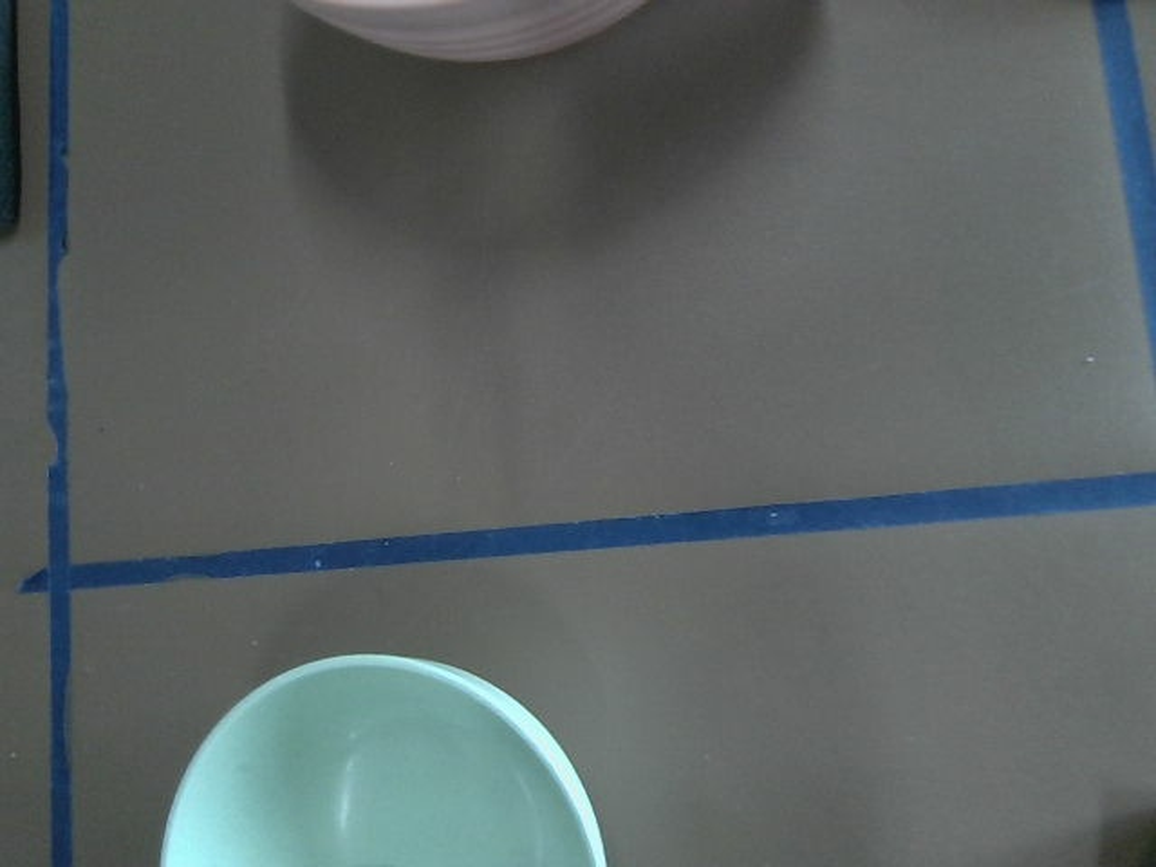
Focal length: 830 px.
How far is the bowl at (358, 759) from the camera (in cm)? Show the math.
True size ≈ 12.5 cm
Edges: (192, 761), (568, 761)
Apparent size = 568 − 192 = 376 px
Depth = focal length × true size / apparent size = 830 × 12.5 / 376 = 27.6 cm
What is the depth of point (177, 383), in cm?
33.3
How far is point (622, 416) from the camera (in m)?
0.29
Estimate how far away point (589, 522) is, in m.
0.29
